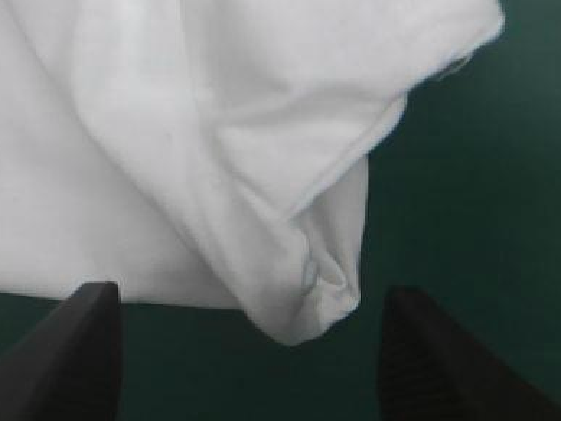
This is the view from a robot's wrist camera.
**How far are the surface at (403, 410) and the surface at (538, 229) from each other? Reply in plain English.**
The Euclidean distance from the surface at (403, 410) to the surface at (538, 229) measures 7.9 cm.

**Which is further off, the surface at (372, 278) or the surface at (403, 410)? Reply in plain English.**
Between the surface at (403, 410) and the surface at (372, 278), the one that lies farther from the camera is the surface at (372, 278).

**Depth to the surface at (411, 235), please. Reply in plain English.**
The distance from the camera to the surface at (411, 235) is 17.8 cm.

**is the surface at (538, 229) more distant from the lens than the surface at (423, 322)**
Yes

